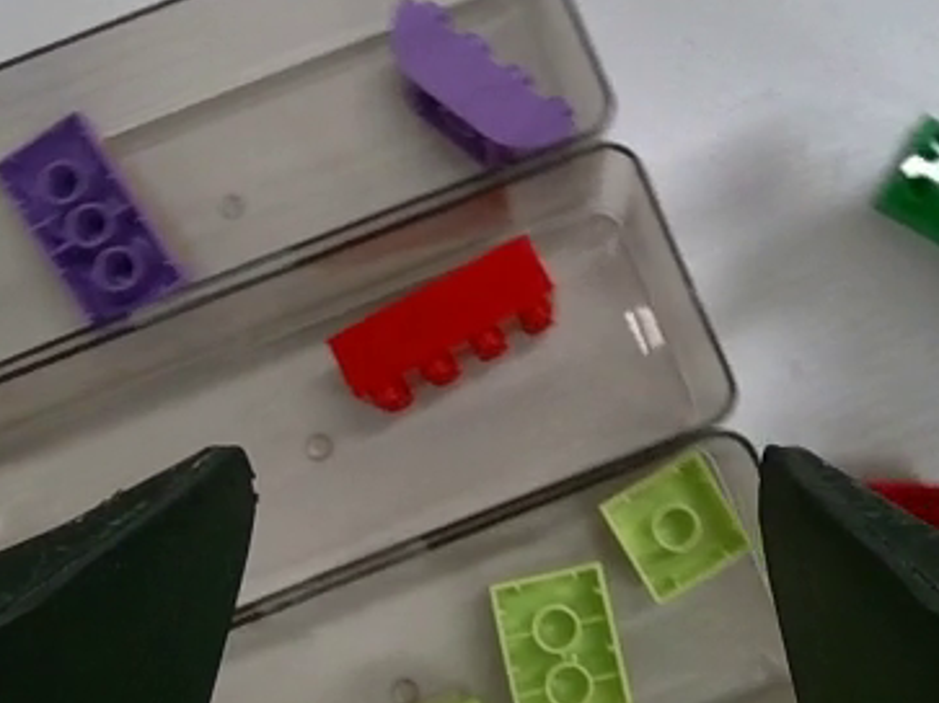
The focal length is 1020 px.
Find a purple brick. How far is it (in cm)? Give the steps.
Location: (60, 182)
Edges: (45, 250), (130, 196)
Span in pixels = sqrt((130 - 45)^2 + (250 - 196)^2) = 101 px
Real span: about 3.0 cm
Distance = focal length * real span / span in pixels = 1020 * 3.0 / 101 = 30.3 cm
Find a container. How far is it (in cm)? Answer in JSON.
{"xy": [252, 112], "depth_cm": 32.4}
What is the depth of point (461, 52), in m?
0.29
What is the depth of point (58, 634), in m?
0.09
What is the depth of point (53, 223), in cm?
30.2
